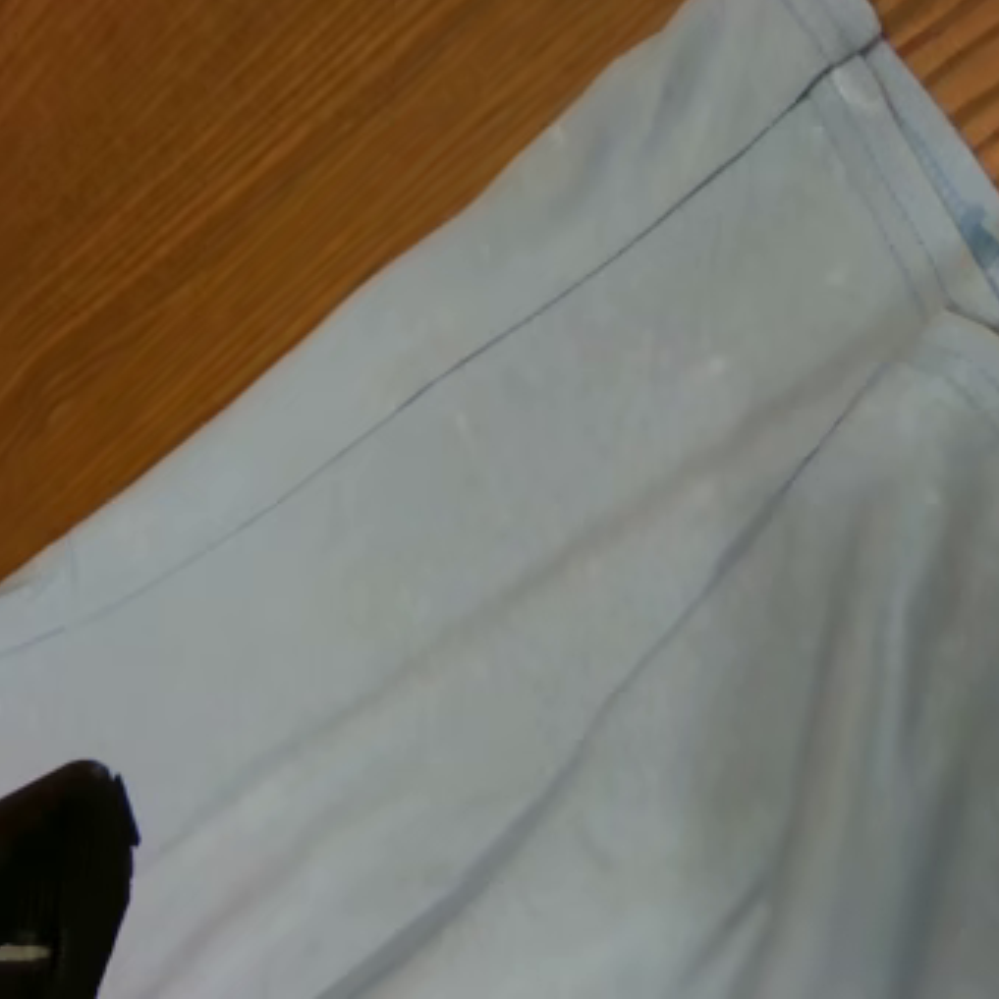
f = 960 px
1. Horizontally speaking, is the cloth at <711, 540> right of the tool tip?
yep
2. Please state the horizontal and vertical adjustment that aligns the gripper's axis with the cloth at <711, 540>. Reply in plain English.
The alignment correction needed for the cloth at <711, 540> in the gripper frame is 3.5 centimetres right and 5.2 centimetres down.
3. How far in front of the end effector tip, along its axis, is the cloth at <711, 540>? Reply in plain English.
For the fingertips to be even with the cloth at <711, 540>, the arm must advance 15.0 centimetres.
